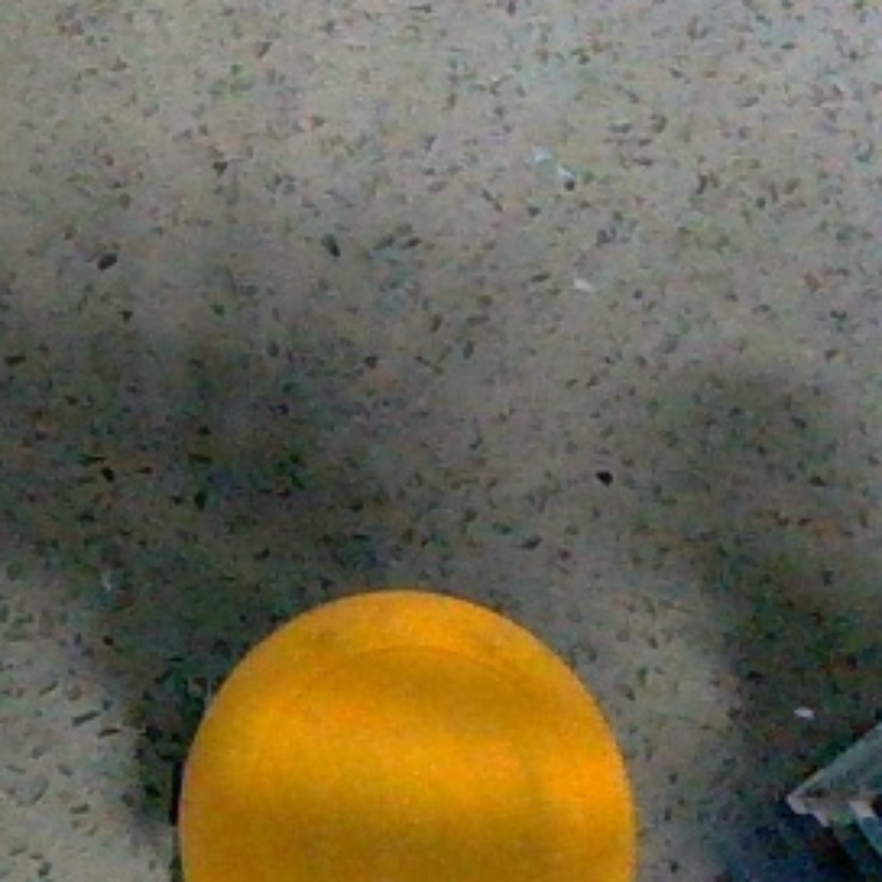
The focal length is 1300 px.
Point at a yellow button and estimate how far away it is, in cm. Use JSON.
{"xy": [403, 838], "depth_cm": 10.4}
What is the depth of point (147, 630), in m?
0.18
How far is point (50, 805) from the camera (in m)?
0.17
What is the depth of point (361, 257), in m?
0.21
